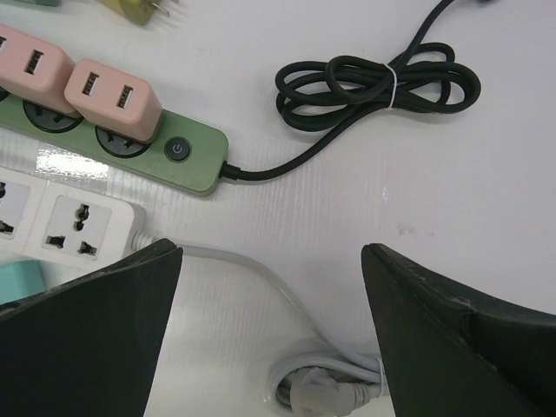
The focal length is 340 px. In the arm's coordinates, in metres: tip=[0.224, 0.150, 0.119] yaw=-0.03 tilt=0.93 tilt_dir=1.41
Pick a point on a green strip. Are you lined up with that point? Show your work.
Green strip: pixel (195, 161)
Spot straight below the gripper: (246, 238)
Offset right in the image ~ -0.037 m
Offset up in the image ~ 0.051 m
Image right, in the arm's axes = (cos(yaw), sin(yaw)) = (cos(-0.03), sin(-0.03)) = (1.000, -0.030)
Image up, in the arm's axes = (-sin(yaw), cos(yaw)) = (0.030, 1.000)
Move = offset right * image right + offset up * image up = -0.037 * (1.000, -0.030) + 0.051 * (0.030, 1.000) = (-0.035, 0.052) m
Target = tip + move = (0.224, 0.150) + (-0.035, 0.052) = (0.189, 0.202) m
Length of the move = sqrt((-0.035)**2 + 0.052**2) = 0.063 m
Lined up (within 0.02 m)? 0.063 >= 0.02, so no
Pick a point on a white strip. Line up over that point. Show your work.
White strip: pixel (78, 221)
Spot straight below the gripper: (246, 238)
Offset right in the image ~ -0.108 m
Offset up in the image ~ 0.011 m
Image right, in the arm's axes = (cos(yaw), sin(yaw)) = (cos(-0.03), sin(-0.03)) = (1.000, -0.030)
Image up, in the arm's axes = (-sin(yaw), cos(yaw)) = (0.030, 1.000)
Move = offset right * image right + offset up * image up = -0.108 * (1.000, -0.030) + 0.011 * (0.030, 1.000) = (-0.108, 0.014) m
Target = tip + move = (0.224, 0.150) + (-0.108, 0.014) = (0.116, 0.164) m
Length of the move = sqrt((-0.108)**2 + 0.014**2) = 0.109 m
Lined up before the move (within 0.02 m)? 0.109 >= 0.02, so no
